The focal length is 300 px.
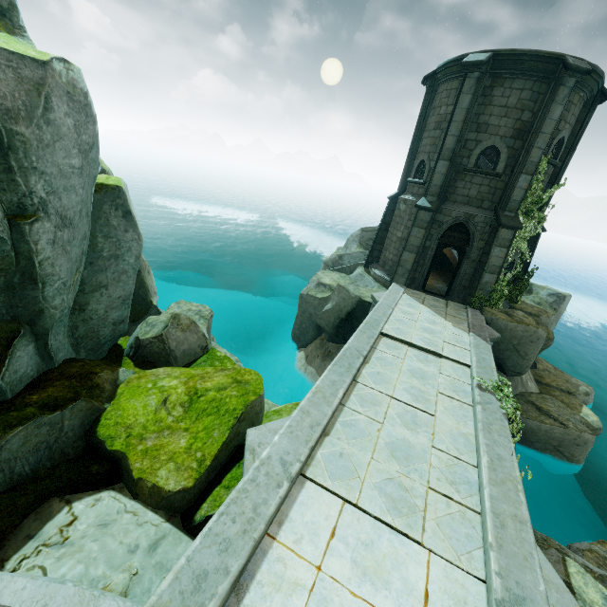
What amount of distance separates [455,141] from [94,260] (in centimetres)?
1404

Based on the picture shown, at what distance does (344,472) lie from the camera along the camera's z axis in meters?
5.16

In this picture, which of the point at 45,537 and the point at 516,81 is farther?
the point at 516,81

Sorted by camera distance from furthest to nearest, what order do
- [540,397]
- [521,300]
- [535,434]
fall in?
[521,300] → [540,397] → [535,434]

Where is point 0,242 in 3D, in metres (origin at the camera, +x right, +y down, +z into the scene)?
(-4.27, -0.86, 4.28)

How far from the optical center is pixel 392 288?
14312 mm

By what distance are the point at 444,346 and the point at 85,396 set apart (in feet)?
31.7

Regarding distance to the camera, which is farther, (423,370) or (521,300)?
(521,300)

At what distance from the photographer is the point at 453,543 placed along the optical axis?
14.6 ft

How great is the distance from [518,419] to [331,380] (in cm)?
432

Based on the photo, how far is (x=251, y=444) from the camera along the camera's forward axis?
5145mm

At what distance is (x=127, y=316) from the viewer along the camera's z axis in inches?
306

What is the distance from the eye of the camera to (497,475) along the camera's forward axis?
5.47 meters

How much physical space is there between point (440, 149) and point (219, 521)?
609 inches

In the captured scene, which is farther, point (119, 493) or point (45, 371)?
point (45, 371)

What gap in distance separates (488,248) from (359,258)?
8.28m

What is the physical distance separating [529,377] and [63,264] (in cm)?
2041

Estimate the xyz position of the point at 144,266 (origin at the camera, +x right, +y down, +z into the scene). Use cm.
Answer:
(-561, -129, 1072)

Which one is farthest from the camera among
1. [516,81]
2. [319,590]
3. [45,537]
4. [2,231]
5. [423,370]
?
[516,81]

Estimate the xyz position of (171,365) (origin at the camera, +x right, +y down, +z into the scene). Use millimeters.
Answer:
(-3440, 1615, 7891)

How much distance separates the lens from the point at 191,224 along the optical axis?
7550cm

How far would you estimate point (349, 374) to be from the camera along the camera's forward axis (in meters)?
7.47

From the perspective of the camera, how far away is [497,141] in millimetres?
12484
